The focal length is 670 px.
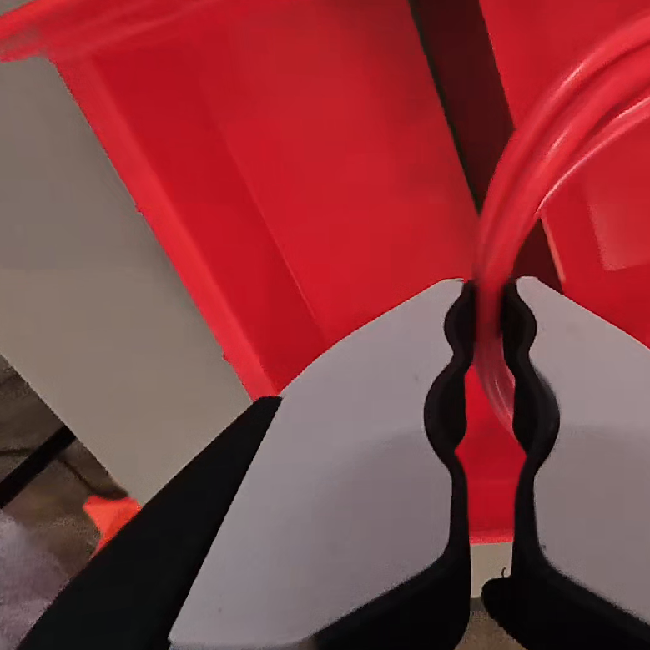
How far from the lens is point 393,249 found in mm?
315

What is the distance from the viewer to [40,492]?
1930 millimetres

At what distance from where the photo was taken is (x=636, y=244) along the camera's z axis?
0.867 ft

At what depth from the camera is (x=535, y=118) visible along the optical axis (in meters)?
0.12

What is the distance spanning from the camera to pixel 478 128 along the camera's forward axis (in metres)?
0.21

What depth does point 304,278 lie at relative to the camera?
344mm

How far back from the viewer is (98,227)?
38.4 cm

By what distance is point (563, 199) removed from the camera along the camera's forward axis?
0.880 ft

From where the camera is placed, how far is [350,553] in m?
0.07
